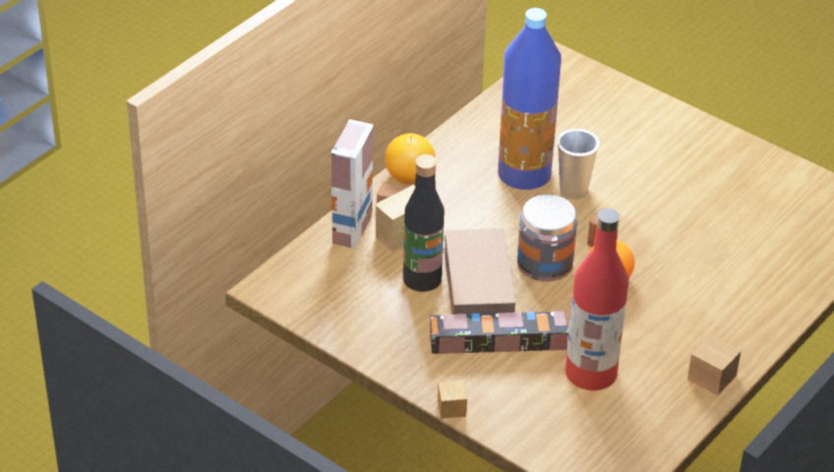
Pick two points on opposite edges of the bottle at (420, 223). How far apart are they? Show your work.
Actual span ≈ 5.8 cm
Edges: (404, 223), (444, 223)
Span in pixels = 444 − 404 = 40 px
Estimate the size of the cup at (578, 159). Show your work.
Actual span ≈ 11.1 cm
Edges: (578, 129), (578, 199)
Span in pixels = 199 − 129 = 70 px
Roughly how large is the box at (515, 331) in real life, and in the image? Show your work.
Actual span ≈ 20.0 cm
Edges: (430, 334), (567, 330)
Span in pixels = √((567 − 430)² + (334 − 330)²) = 137 px
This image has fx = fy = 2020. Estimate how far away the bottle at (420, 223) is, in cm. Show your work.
Depth = focal length × actual span / span in pixels = 2020 × 5.8 / 40 = 292.9 cm
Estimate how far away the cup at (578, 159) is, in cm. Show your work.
Depth = focal length × actual span / span in pixels = 2020 × 11.1 / 70 = 320.3 cm
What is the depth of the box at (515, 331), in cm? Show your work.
Depth = focal length × actual span / span in pixels = 2020 × 20.0 / 137 = 294.9 cm
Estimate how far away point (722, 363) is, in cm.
286.6
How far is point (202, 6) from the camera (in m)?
4.715
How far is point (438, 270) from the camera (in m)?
3.024
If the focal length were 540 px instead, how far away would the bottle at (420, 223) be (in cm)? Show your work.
Depth = focal length × actual span / span in pixels = 540 × 5.8 / 40 = 78.3 cm
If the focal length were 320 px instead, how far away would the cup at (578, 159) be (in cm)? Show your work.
Depth = focal length × actual span / span in pixels = 320 × 11.1 / 70 = 50.7 cm
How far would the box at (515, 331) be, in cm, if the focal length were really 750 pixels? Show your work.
Depth = focal length × actual span / span in pixels = 750 × 20.0 / 137 = 109.5 cm
